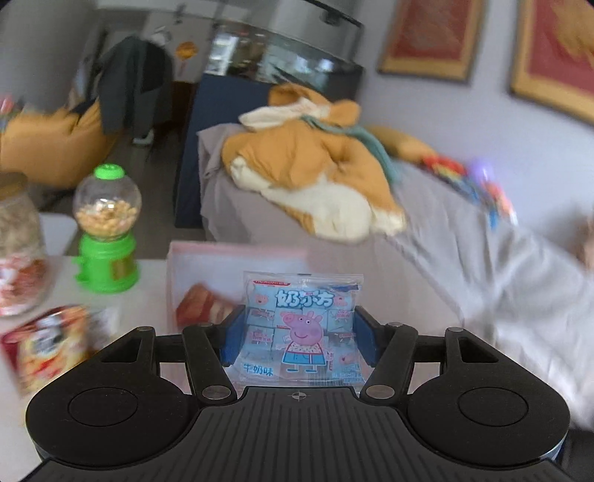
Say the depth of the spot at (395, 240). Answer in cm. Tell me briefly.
Measured from the camera, the spot at (395, 240) is 97 cm away.
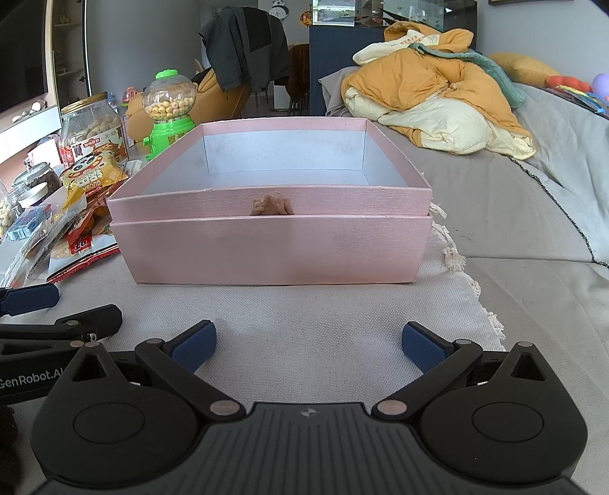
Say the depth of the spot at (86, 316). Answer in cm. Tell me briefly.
Measured from the camera, the spot at (86, 316) is 11 cm away.
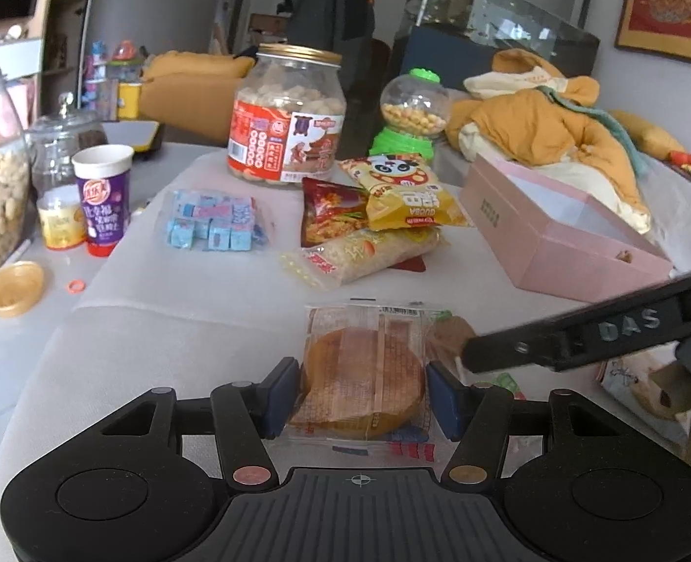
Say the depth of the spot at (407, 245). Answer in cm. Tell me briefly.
Measured from the camera, the spot at (407, 245) is 26 cm away.
